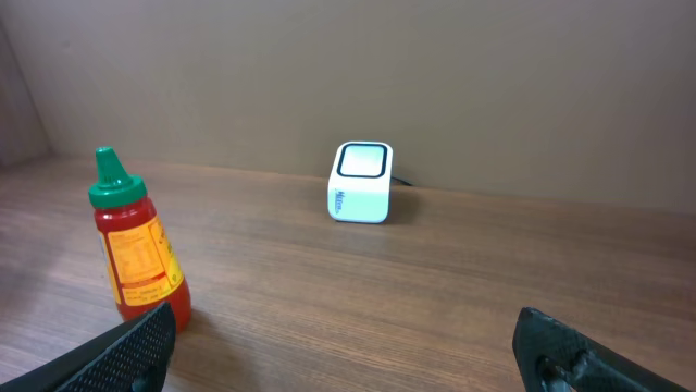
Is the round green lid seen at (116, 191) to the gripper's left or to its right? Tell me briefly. Pretty sure it's left.
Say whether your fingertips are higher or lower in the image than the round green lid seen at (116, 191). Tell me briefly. In the image, the fingertips appear lower than the round green lid seen at (116, 191).
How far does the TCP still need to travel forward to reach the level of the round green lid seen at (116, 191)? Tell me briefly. Still 7.1 in.
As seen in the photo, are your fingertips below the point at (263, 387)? No.
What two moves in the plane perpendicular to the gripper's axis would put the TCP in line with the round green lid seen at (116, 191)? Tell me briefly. Shift 7.1 in to the left and 1.6 in down.
